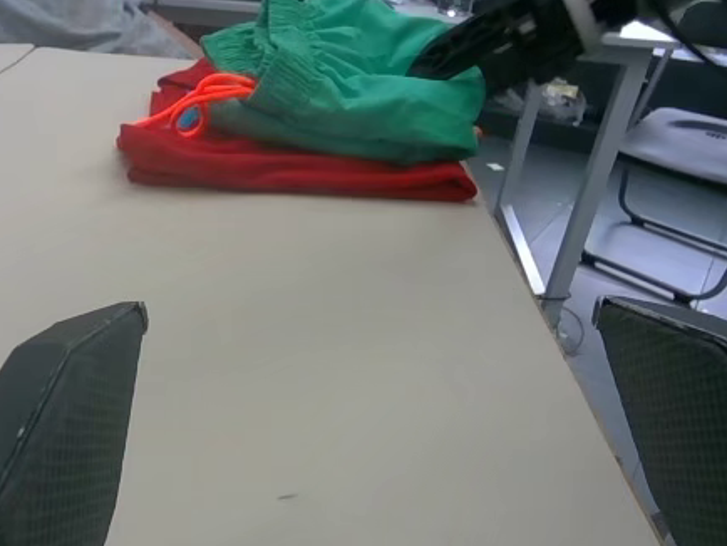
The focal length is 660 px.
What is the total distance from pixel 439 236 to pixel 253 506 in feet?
0.74

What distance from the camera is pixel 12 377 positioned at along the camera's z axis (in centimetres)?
6.8

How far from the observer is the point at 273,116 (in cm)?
41.1

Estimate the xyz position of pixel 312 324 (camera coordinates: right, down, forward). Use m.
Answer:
(-0.023, 0.023, 0.295)

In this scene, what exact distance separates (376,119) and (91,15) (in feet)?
2.35

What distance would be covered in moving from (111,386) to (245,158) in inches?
12.88

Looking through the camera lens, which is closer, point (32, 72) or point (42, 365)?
point (42, 365)

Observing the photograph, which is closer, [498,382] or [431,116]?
[498,382]

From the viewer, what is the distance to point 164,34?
1.01m

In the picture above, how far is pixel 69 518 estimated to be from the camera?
6.7cm

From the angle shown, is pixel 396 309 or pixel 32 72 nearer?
pixel 396 309

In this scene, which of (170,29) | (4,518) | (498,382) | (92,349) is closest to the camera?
(4,518)

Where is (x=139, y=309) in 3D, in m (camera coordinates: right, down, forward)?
(-0.034, 0.006, 0.098)

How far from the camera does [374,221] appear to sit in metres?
0.40

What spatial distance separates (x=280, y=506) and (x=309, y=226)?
20.5 cm

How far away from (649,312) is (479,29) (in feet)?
1.24

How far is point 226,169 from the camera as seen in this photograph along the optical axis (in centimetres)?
39.4

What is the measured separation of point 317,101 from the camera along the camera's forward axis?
0.40 m

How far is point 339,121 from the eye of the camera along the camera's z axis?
15.91 inches

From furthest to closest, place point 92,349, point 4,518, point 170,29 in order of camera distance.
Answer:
1. point 170,29
2. point 92,349
3. point 4,518

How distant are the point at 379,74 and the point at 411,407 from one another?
0.29 meters

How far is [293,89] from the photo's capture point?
0.40 meters

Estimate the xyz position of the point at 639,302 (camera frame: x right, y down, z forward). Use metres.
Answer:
(0.039, 0.004, 0.099)
